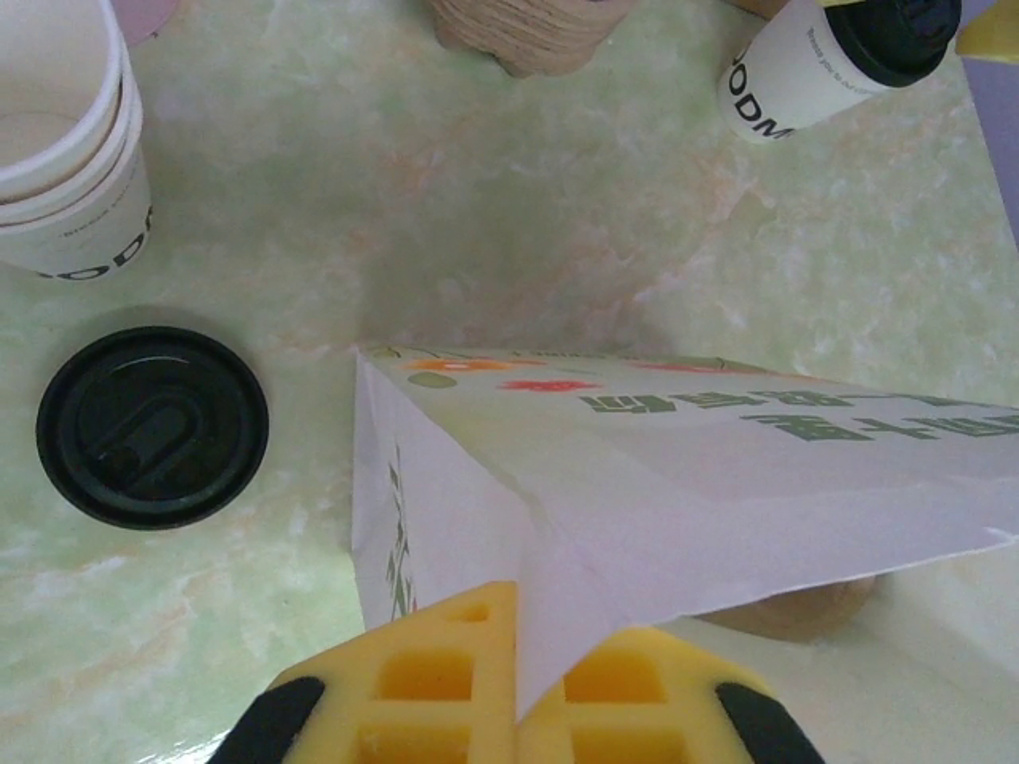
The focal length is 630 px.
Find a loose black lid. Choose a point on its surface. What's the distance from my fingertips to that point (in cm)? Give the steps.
Where the fingertips would meet: pixel (516, 577), depth ≈ 9.5 cm
Loose black lid: pixel (152, 425), depth ≈ 26.0 cm
Ahead = object depth − fingertip depth = 26.0 − 9.5 = 16.5 cm
Right of the fingertips ≈ -15.1 cm
Down from the fingertips ≈ -1.1 cm
Distance = √(ahead² + right² + down²) = √(16.5² + (-15.1)² + (-1.1)²) = 22.4 cm
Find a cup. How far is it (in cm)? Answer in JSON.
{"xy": [804, 72], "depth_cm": 36.2}
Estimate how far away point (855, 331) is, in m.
0.46
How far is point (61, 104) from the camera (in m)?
0.25
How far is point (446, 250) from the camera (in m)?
0.35
